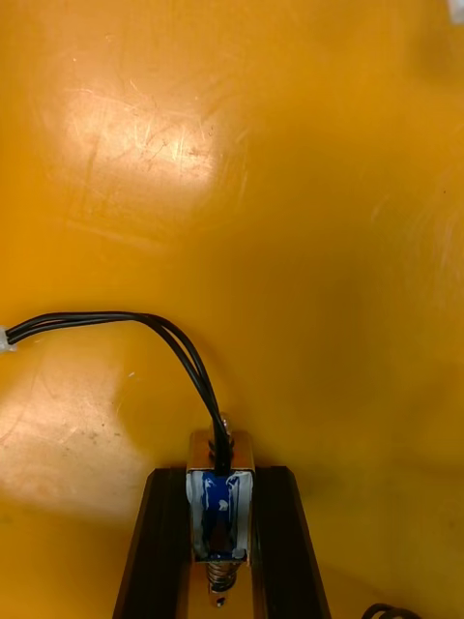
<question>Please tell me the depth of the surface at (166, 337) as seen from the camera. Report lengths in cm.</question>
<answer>approx. 8.9 cm</answer>
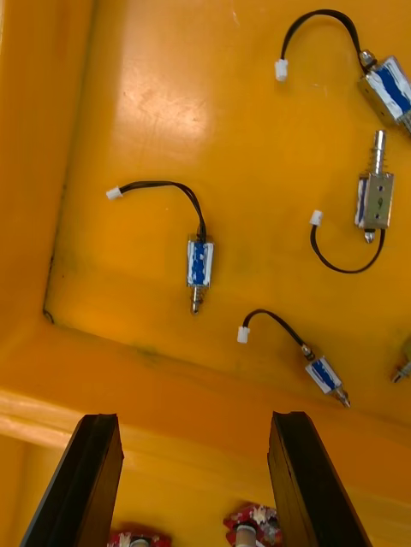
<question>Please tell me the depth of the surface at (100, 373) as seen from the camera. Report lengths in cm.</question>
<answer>approx. 20.8 cm</answer>
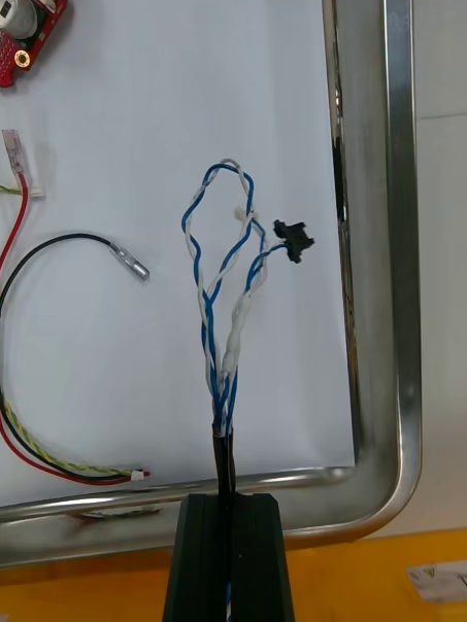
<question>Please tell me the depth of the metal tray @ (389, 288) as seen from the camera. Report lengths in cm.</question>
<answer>approx. 16.8 cm</answer>
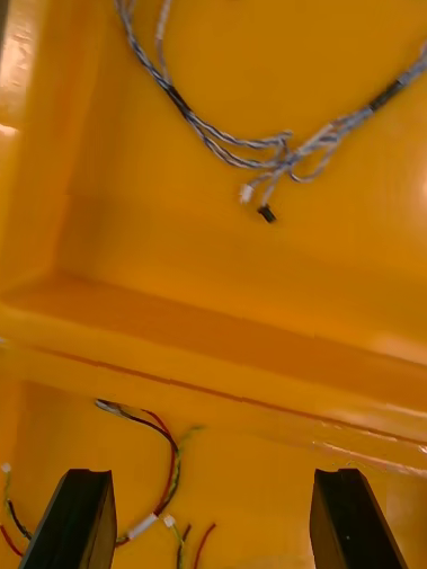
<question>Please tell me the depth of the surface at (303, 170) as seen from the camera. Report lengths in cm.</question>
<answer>approx. 24.7 cm</answer>
